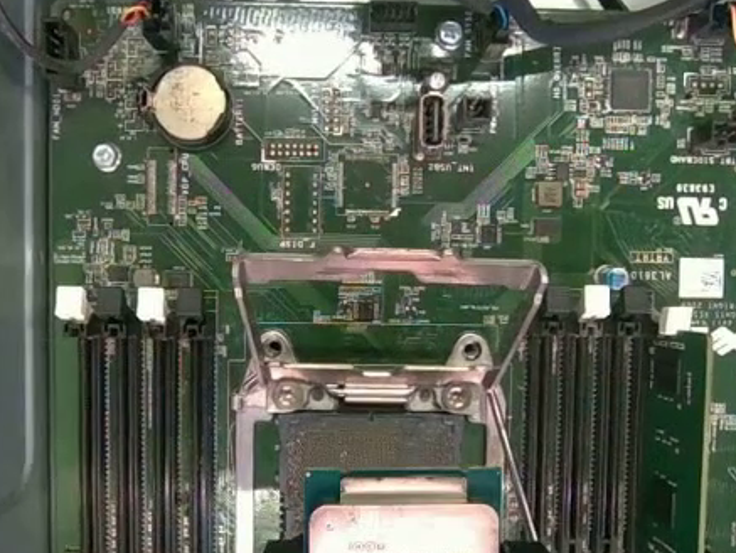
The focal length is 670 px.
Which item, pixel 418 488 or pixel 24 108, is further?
pixel 24 108

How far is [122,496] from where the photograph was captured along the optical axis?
0.185m

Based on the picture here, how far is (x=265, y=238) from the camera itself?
18.9cm

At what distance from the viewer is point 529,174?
0.628 ft

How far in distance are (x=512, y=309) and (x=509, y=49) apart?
0.241ft

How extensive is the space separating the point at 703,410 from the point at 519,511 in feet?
0.195

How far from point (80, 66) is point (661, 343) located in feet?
0.552

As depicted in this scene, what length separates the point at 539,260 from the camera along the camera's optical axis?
19.2 centimetres

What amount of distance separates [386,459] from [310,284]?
54 millimetres

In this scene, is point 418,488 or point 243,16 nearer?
point 418,488

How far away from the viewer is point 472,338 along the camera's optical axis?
0.620 feet

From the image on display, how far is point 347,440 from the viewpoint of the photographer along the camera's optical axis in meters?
0.184

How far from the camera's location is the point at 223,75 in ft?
0.619

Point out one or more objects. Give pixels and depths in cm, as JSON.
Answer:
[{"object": "hinged load plate", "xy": [383, 279], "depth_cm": 19.0}, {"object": "motherboard", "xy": [618, 167], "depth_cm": 19.2}]

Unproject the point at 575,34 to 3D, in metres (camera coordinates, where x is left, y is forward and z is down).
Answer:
(-0.055, 0.180, -0.064)

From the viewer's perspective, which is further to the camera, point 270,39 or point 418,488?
point 270,39

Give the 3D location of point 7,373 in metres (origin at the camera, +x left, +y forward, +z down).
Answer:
(0.093, 0.170, 0.025)

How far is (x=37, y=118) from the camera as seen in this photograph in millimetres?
184
